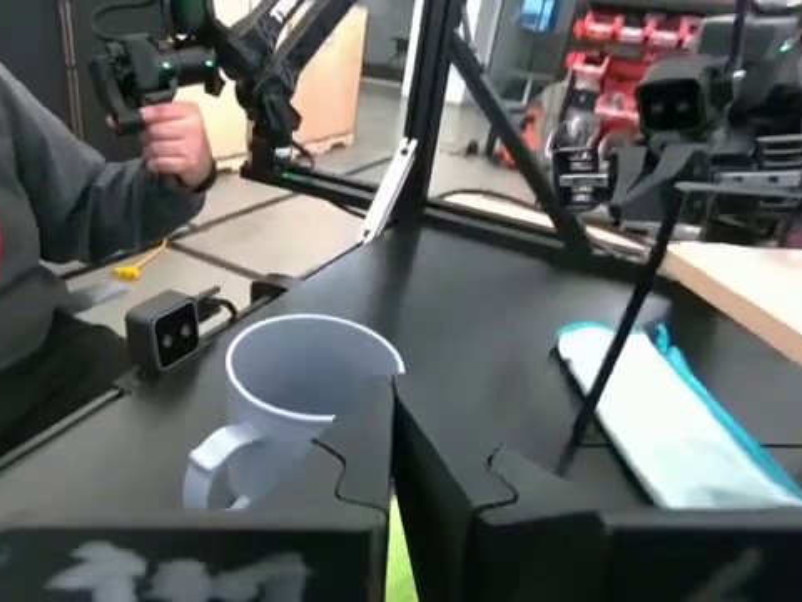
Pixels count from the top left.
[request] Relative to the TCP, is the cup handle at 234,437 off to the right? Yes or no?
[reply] no
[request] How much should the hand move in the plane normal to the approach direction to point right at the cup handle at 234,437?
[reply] left by 5.4 cm and down by 8.1 cm
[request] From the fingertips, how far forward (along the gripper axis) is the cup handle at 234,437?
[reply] 10.3 cm
